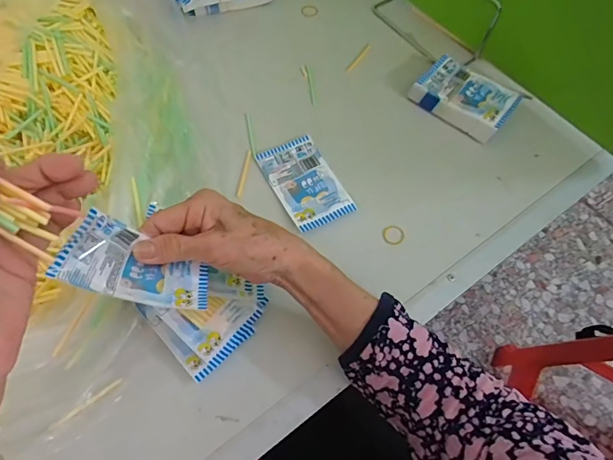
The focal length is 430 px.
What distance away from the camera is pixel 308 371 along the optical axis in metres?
0.378

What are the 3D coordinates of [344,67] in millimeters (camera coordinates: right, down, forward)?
(46, -200, 535)

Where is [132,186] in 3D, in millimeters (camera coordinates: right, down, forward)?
(-161, -40, 390)

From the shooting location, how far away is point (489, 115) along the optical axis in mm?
484

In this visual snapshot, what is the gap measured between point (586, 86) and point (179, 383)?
426mm

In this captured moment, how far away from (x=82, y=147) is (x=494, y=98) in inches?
17.55

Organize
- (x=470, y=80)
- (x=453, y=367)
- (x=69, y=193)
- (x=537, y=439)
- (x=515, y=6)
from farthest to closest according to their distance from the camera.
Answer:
(x=470, y=80) → (x=515, y=6) → (x=453, y=367) → (x=537, y=439) → (x=69, y=193)

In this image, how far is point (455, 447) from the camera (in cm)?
32.7

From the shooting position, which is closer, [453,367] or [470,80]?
[453,367]

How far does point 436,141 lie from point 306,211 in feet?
0.582

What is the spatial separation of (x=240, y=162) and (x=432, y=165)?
0.712ft

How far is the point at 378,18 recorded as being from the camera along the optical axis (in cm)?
57.4

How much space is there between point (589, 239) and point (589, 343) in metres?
0.480

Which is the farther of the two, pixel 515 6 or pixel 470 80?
pixel 470 80

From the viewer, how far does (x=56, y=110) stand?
0.429m

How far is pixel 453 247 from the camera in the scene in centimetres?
43.6

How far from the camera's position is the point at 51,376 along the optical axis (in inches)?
12.92

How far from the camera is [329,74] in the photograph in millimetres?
528

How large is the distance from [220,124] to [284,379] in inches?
11.08

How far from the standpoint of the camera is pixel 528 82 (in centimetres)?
48.9

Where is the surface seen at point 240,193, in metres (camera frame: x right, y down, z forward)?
(-0.070, -0.038, 0.446)

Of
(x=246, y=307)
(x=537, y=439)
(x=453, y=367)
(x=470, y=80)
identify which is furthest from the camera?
(x=470, y=80)

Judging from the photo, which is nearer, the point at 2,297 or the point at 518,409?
the point at 2,297
